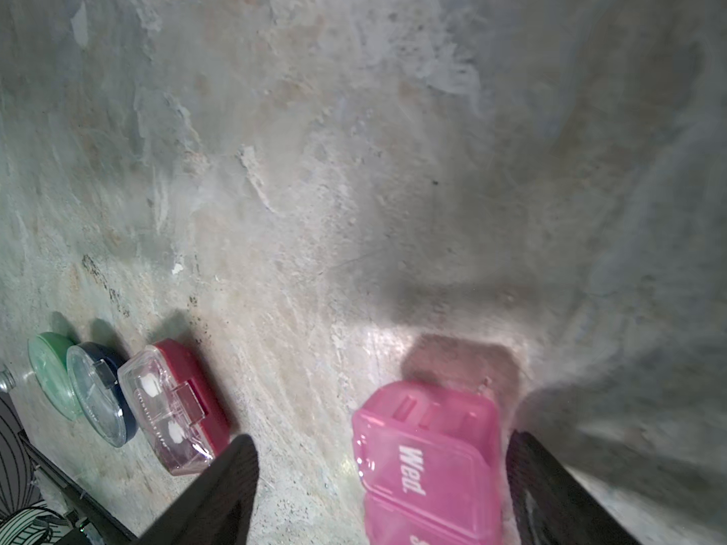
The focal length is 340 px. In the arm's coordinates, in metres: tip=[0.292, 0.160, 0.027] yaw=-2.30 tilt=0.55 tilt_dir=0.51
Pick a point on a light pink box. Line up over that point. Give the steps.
Light pink box: pixel (427, 462)
Spot straight below the gripper: (379, 445)
Gap right in the image ≈ 0.014 m
Gap up in the image ≈ 0.002 m
Image right, in the arm's axes = (cos(yaw), sin(yaw)) = (cos(-2.30), sin(-2.30)) = (-0.666, -0.746)
Image up, in the arm's axes = (-sin(yaw), cos(yaw)) = (0.746, -0.666)
Move = gap right × image right + gap up × image up = 0.014 × (-0.666, -0.746) + 0.002 × (0.746, -0.666) = (-0.008, -0.012) m
Target = tip + move = (0.292, 0.160) + (-0.008, -0.012) = (0.284, 0.148) m
Length of the move = √((-0.008)² + (-0.012)²) = 0.014 m
Lined up before moving (within 0.02 m)? 0.014 < 0.02, so yes
